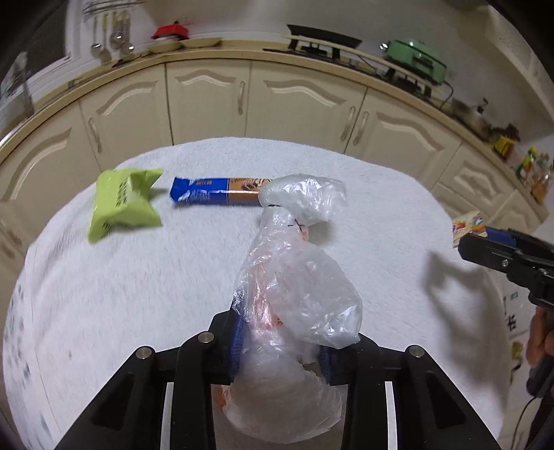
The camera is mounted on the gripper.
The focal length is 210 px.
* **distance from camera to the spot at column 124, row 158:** 0.625 metres
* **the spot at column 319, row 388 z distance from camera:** 0.071 metres
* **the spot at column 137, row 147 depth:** 0.669 metres
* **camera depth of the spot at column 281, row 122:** 0.631 metres
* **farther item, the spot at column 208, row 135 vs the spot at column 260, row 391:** the spot at column 208, row 135
